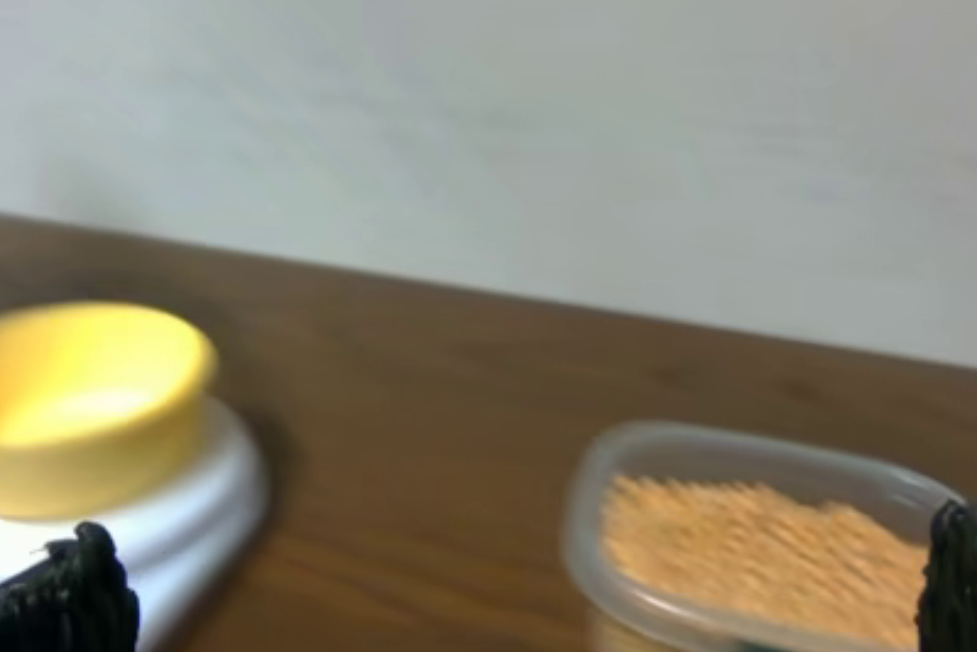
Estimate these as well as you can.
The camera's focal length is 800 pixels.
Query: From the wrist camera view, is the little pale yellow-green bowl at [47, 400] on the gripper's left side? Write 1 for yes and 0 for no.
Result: 1
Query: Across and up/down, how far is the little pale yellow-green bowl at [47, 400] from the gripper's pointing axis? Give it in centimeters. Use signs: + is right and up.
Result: [-22, -12]
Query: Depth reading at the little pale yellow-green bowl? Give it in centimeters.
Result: 37
